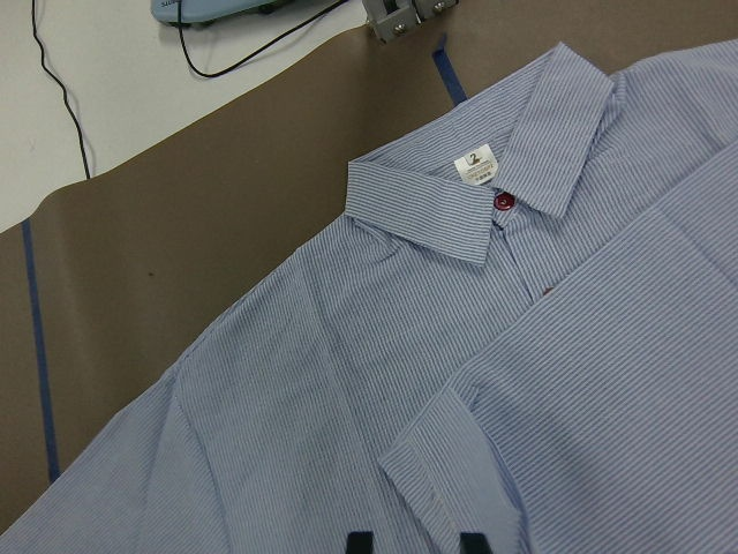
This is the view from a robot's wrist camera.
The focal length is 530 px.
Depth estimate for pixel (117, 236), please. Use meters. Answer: 0.458 m.
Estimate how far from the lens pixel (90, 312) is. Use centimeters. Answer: 44.5 cm.
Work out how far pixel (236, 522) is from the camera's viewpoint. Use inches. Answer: 14.0 in.
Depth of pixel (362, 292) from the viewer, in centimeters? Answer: 36.6 cm.
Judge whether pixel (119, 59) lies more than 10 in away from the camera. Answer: Yes.
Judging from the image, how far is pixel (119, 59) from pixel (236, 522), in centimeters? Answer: 59.1 cm.
